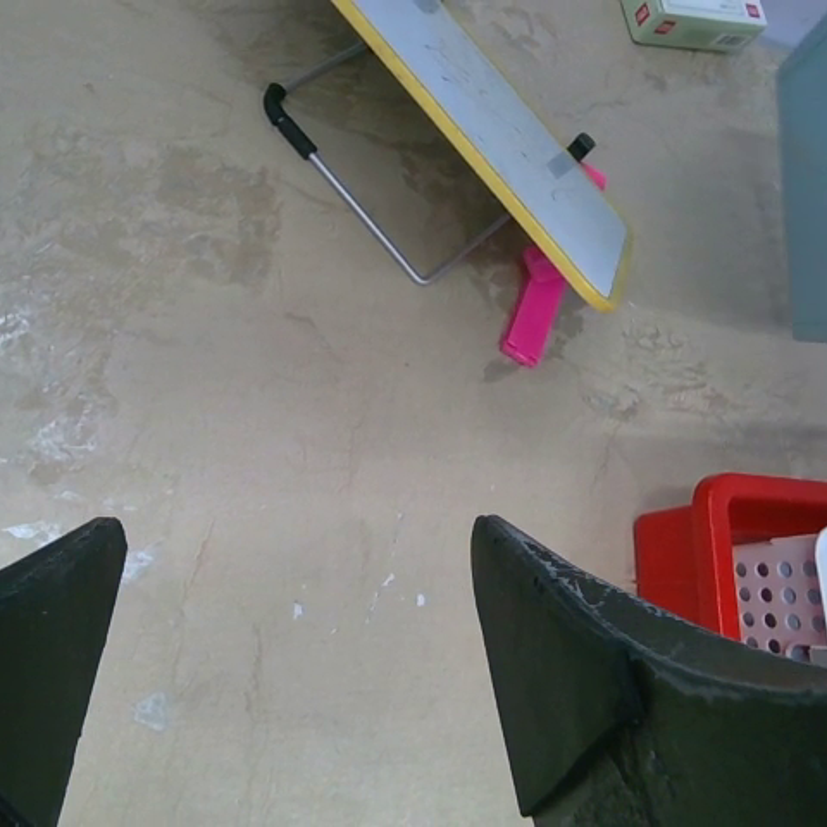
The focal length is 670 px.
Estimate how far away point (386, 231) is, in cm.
42.0
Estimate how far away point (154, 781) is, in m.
0.314
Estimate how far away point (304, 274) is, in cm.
39.6
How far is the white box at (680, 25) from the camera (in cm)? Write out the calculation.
Physical size ≈ 11.5 cm
Opposite edges: (628, 25), (765, 25)
Size in pixels = 765 - 628 = 137 px
Depth = focal length × physical size / size in pixels = 670 × 11.5 / 137 = 56.2 cm
